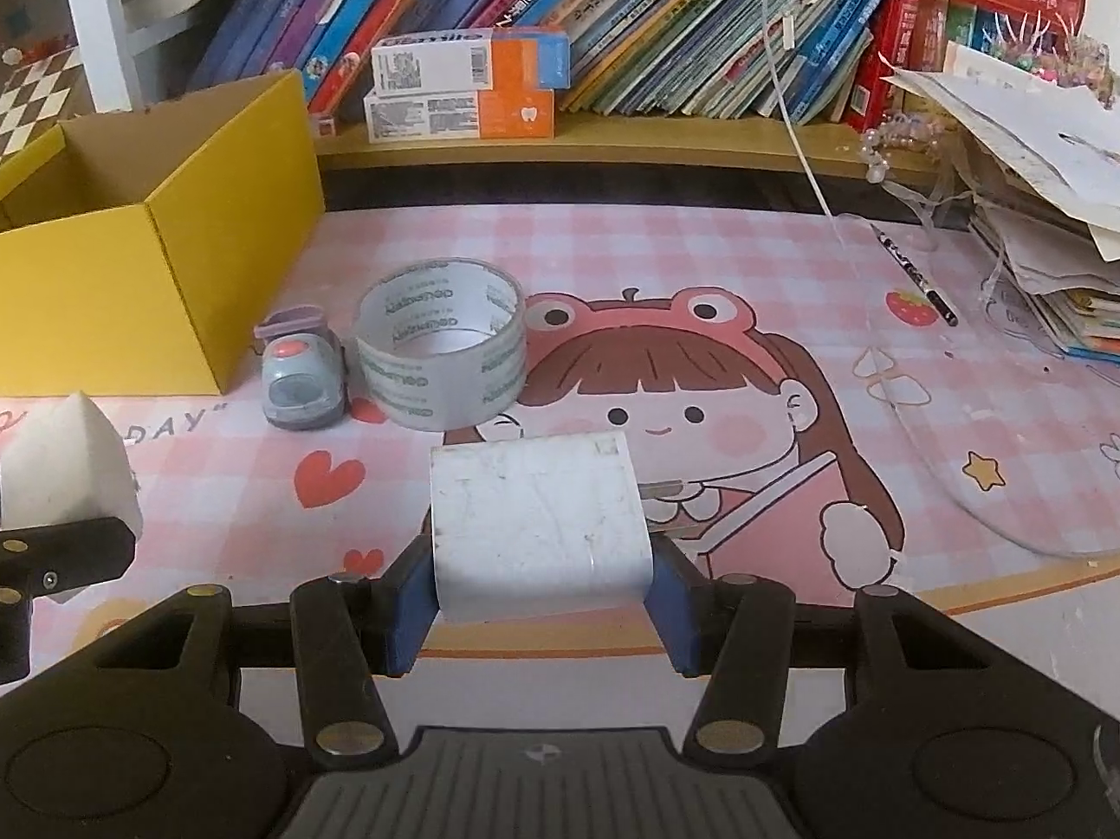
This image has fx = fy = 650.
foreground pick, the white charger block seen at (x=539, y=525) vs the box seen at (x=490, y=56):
the white charger block
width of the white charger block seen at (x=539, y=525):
0.04 m
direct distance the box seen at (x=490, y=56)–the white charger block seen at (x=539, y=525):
0.40 m
